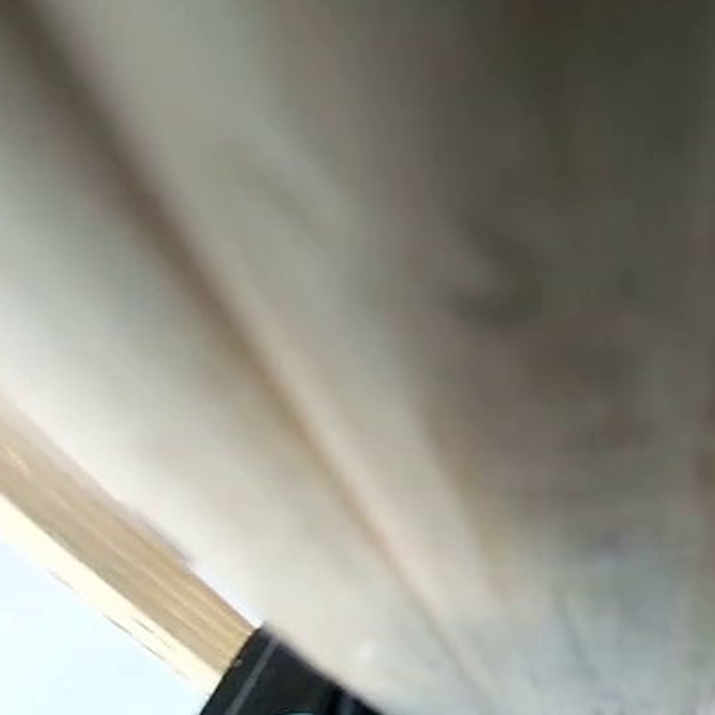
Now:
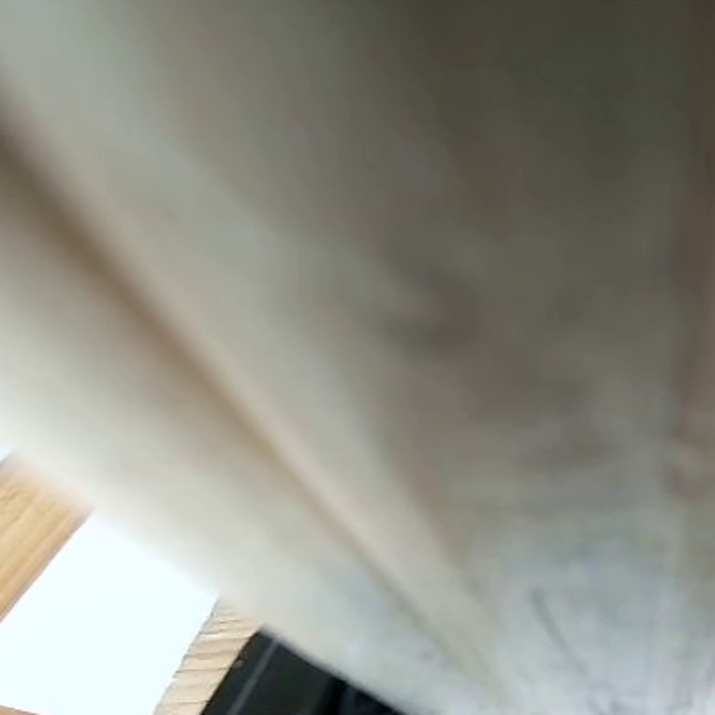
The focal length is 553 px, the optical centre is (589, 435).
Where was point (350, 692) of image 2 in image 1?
on the gripper
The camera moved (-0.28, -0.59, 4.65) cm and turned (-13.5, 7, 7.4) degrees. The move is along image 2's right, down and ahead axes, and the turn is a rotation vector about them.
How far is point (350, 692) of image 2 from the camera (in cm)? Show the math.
In image 1: it moves with the camera, so can't triangulate
Depth: about 5.7 cm
